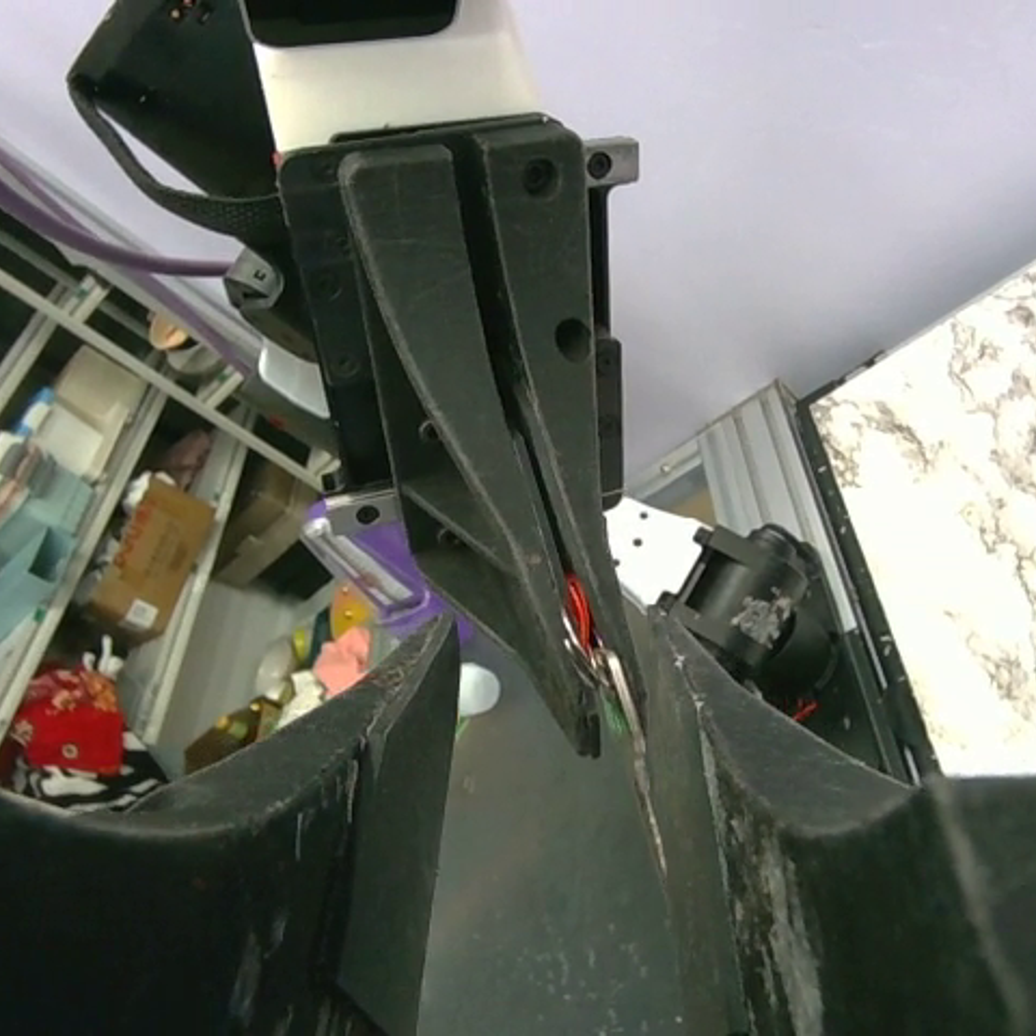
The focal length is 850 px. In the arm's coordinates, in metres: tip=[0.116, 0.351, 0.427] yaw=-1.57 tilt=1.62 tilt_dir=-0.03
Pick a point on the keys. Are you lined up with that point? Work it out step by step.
Keys: at (594, 648)
Going straight down, the gripper lands at: (621, 682)
Gap right in the picture ≈ -0.005 m
Gap up in the picture ≈ 0.008 m
Picture right, in the arm's axes = (cos(yaw), sin(yaw)) = (cos(-1.57), sin(-1.57)) = (0.001, -1.000)
Picture up, in the arm's axes = (-sin(yaw), cos(yaw)) = (1.000, 0.001)
Move = gap right · picture right + gap up · picture up = -0.005 · (0.001, -1.000) + 0.008 · (1.000, 0.001) = (0.008, 0.005) m
New position = tip + move = (0.116, 0.351) + (0.008, 0.005) = (0.124, 0.356) m
Distance to move = √(0.008² + 0.005²) = 0.009 m
Lined up (within 0.02 m)? 0.009 < 0.02, so yes
